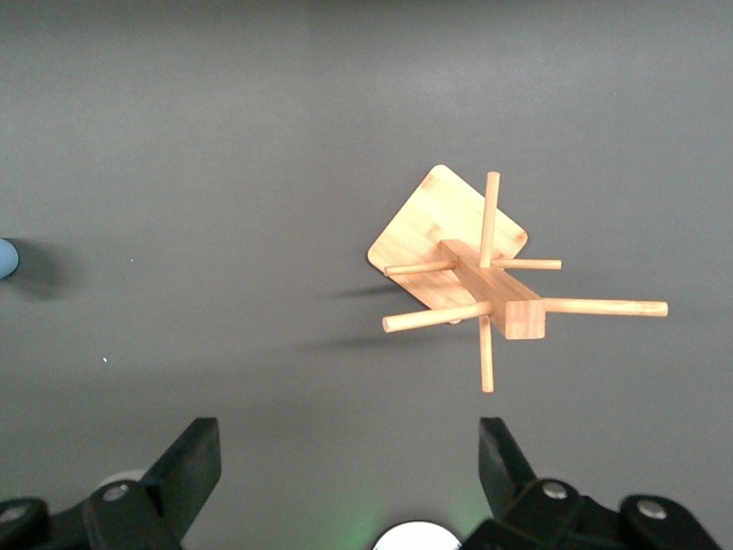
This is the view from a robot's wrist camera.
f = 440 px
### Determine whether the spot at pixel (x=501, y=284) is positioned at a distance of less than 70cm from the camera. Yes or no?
Yes

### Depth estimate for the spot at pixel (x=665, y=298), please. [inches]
24.0in

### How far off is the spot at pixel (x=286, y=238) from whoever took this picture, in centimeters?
60.6cm

